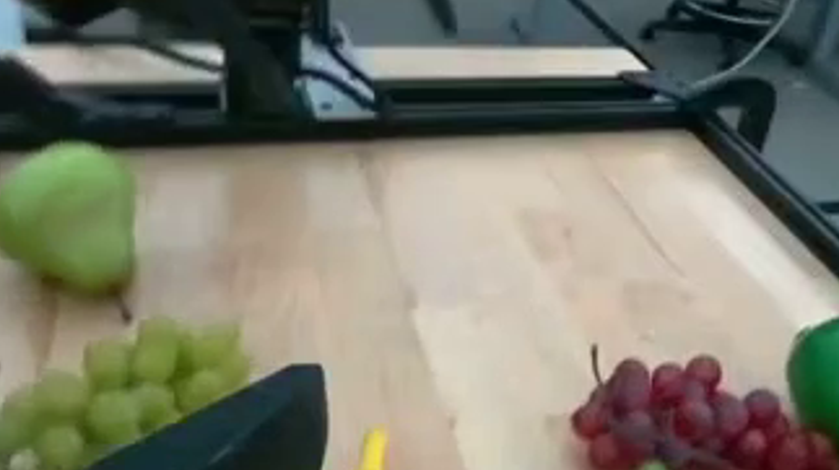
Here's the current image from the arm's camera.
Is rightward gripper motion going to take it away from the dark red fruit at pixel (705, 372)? no
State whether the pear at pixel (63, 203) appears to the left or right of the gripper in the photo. left
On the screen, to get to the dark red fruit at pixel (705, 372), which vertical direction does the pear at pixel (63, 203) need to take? down
